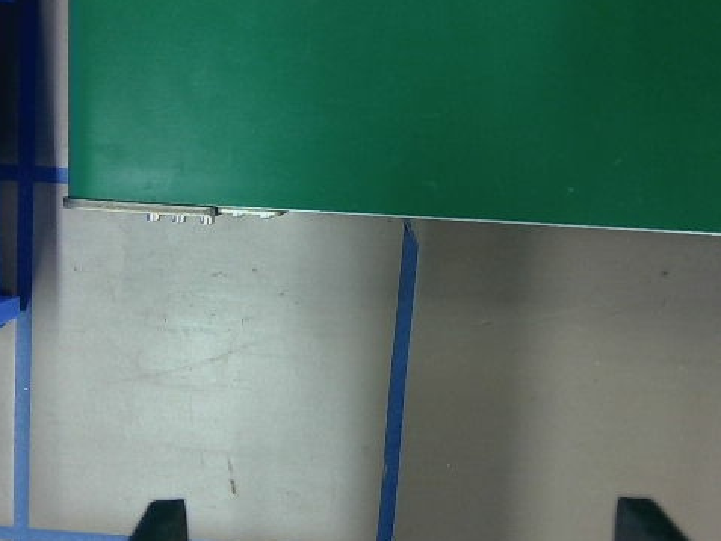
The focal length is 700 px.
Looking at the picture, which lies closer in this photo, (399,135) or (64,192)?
(399,135)

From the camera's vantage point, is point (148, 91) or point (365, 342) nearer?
point (148, 91)

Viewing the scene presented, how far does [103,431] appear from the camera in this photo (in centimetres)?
45.1

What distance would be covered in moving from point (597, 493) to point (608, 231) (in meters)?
0.171

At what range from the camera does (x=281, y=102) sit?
13.99 inches

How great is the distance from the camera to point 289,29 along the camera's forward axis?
0.351 meters

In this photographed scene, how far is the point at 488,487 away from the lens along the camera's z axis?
0.459m

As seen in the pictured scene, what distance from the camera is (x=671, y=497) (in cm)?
46.2

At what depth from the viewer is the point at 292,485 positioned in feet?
1.502

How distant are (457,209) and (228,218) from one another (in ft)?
0.487

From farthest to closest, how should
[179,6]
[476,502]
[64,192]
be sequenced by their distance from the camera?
[476,502], [64,192], [179,6]

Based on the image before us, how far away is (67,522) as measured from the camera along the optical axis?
1.509 feet

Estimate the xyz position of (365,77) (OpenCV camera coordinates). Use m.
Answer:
(0.002, -0.098, 0.355)

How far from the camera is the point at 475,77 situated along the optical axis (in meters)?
0.355

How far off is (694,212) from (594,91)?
3.21 inches

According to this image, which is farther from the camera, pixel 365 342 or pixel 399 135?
pixel 365 342

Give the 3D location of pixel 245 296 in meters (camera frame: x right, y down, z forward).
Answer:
(-0.072, 0.017, 0.439)

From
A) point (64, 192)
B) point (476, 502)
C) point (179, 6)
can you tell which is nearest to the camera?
point (179, 6)

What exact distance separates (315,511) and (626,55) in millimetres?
331

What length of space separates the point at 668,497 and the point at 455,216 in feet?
0.830

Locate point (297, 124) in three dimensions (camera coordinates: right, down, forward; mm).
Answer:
(-32, -75, 357)

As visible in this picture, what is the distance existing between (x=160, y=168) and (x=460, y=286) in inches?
7.64

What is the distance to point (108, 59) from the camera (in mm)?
350
